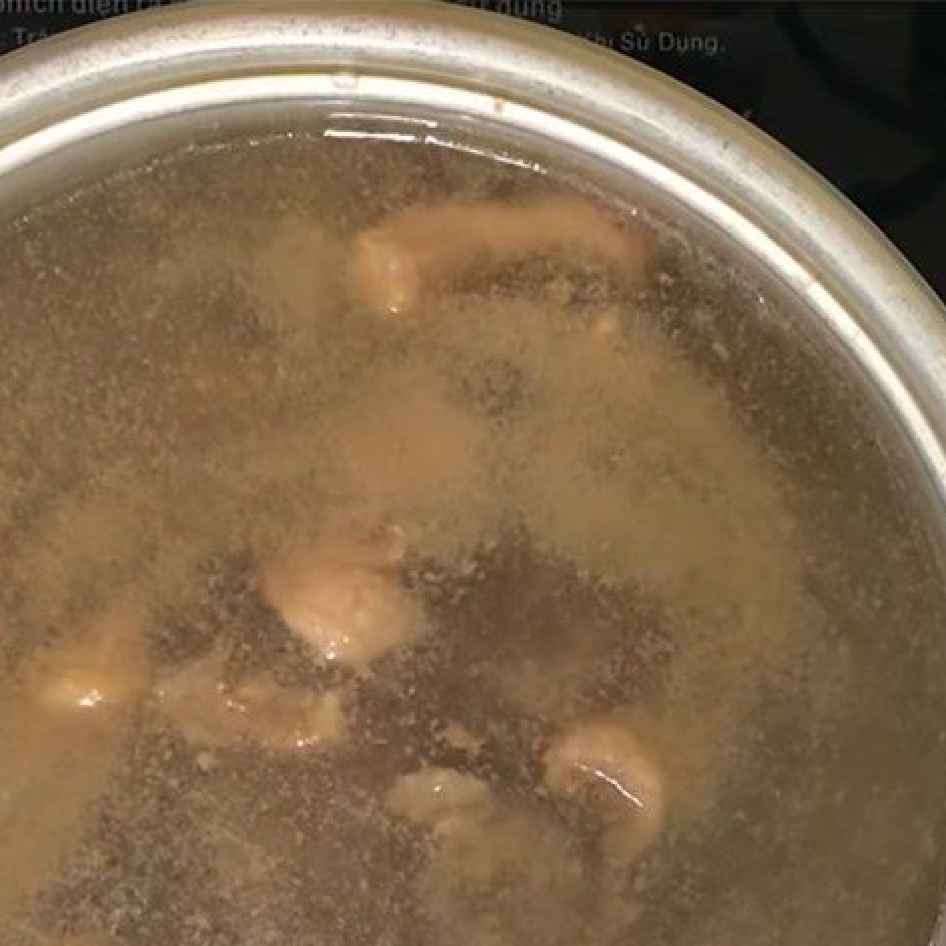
pixel (211, 425) distance from lens (mm)	473
estimated depth of the meat chunk at (486, 245) (mm)	473
true distance pixel (323, 732) to the meat chunk at (486, 245) (mm)	93
pixel (111, 738) depth from viewpoint (mm)	480
camera range to pixel (323, 732) (mm)	481
spatial distance pixel (111, 738) to pixel (295, 702) (mm)	34
pixel (295, 702) distance from viewpoint (mm)	480
